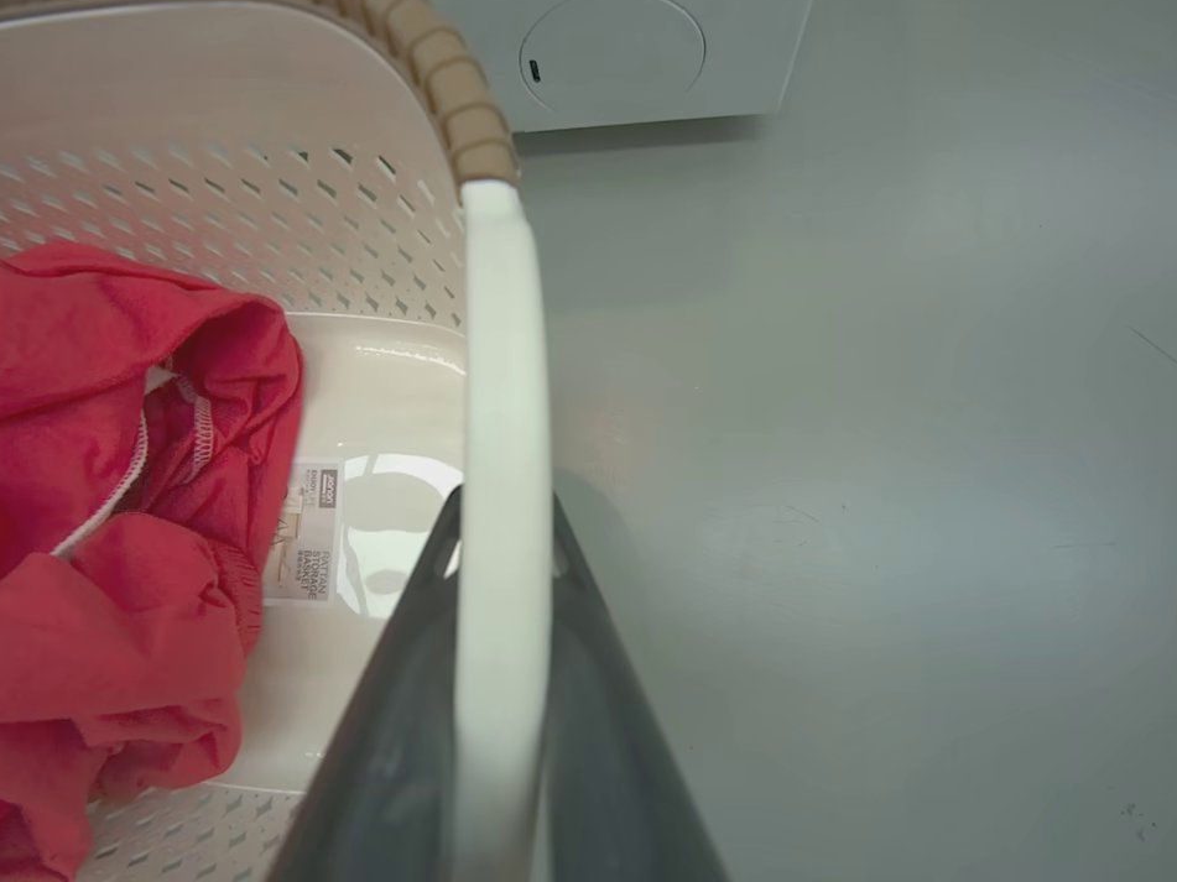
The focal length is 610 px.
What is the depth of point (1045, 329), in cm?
20.7
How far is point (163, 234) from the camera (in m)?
0.18
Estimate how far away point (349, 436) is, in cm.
21.5
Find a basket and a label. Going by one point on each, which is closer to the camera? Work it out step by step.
Basket: pixel (241, 135), depth ≈ 14.6 cm
Label: pixel (302, 562), depth ≈ 21.0 cm
Comparison: 14.6 < 21.0
Closer to the camera: basket
